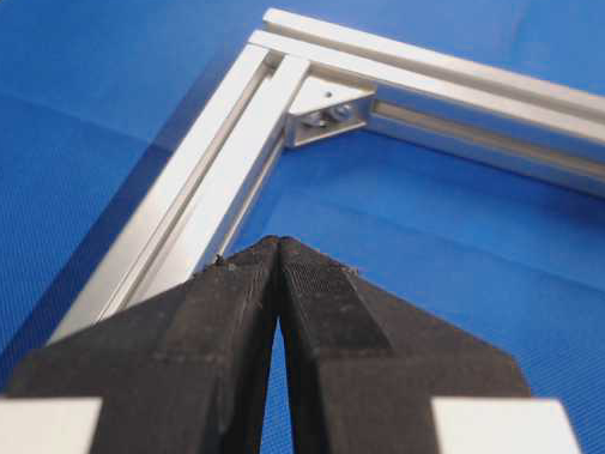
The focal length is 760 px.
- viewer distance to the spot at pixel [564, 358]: 23.8 centimetres
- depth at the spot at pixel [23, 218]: 25.8 centimetres
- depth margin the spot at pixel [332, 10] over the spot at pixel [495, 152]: 7.7 centimetres
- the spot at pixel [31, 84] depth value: 30.9 centimetres
